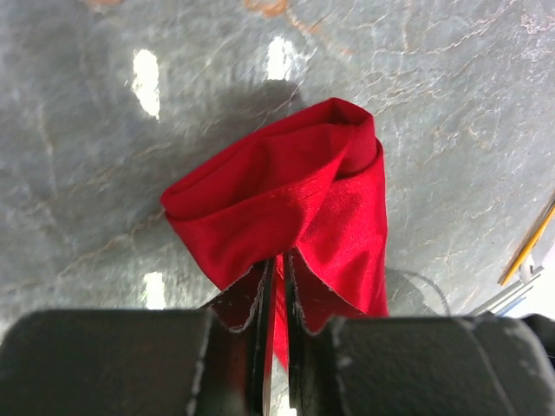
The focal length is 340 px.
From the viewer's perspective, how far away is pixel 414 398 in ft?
0.10

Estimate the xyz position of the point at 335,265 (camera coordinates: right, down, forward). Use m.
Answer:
(0.026, 0.028, 0.167)

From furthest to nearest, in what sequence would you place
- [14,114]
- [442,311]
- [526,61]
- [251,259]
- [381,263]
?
[442,311] → [526,61] → [381,263] → [251,259] → [14,114]

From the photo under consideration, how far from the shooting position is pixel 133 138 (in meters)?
0.10

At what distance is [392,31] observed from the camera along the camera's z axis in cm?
13.8

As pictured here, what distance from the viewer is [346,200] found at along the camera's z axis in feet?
0.49

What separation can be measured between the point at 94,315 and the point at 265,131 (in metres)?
0.10

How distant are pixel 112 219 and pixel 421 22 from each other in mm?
147

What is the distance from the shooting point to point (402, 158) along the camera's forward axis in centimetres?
18.6

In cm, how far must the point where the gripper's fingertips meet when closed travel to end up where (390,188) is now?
8.3

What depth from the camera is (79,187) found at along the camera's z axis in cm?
9.8

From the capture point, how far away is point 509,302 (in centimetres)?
58.8

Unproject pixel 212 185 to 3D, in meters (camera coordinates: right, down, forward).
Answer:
(-0.024, -0.008, 0.118)

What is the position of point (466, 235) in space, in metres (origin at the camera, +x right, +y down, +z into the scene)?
(0.166, 0.023, 0.304)

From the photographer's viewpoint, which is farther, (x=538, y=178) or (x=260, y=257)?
(x=538, y=178)

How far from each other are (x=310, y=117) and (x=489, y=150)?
184 millimetres

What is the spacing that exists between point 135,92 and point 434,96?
0.15 meters

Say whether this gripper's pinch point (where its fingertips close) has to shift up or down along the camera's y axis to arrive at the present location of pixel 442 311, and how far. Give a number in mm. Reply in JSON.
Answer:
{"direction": "down", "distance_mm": 96}

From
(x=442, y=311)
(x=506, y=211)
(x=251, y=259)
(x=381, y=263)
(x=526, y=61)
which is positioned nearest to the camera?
(x=251, y=259)

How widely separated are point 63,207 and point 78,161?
1.5cm

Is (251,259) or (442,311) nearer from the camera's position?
(251,259)

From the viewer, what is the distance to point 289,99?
0.12 metres

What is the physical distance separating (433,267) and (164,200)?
0.831ft

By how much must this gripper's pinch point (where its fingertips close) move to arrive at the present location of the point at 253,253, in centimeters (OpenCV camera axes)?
(-0.9, -0.3, -2.8)

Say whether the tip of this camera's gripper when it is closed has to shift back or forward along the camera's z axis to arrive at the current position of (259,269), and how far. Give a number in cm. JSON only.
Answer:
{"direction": "back", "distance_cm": 3.7}

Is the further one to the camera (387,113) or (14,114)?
(387,113)

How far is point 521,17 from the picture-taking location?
188 mm
